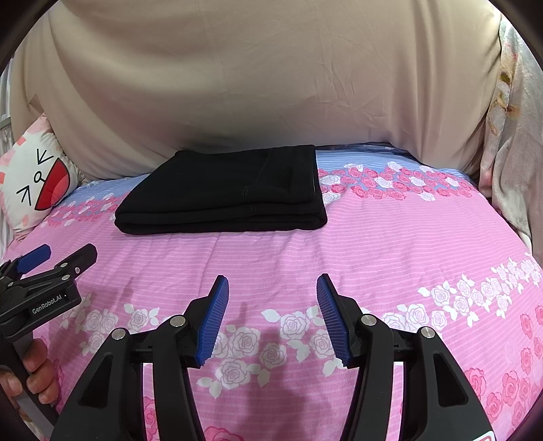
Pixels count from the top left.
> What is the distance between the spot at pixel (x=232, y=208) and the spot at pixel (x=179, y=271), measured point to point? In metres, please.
Roughly 0.092 metres.
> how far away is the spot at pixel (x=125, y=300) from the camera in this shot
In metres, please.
It's about 0.173 metres away.
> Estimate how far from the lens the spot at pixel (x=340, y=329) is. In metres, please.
0.076 metres, roughly.
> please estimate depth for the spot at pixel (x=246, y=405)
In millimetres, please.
I'd estimate 101 millimetres.
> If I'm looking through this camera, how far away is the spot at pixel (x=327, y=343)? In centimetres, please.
13.5 centimetres, roughly.
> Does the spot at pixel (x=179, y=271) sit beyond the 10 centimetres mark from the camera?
yes
